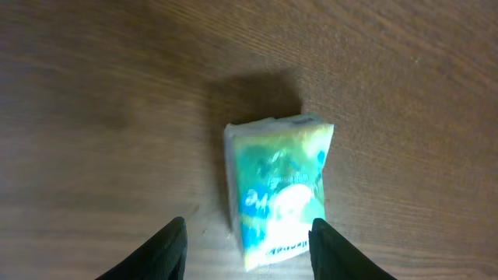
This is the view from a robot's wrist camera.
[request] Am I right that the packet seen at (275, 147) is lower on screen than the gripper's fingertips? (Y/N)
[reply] N.
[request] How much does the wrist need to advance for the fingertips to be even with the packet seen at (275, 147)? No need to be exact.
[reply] 3 cm.
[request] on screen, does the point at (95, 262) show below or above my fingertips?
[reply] Below.
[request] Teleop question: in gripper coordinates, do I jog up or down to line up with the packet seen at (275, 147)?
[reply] Up.
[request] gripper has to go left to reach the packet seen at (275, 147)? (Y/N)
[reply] N.
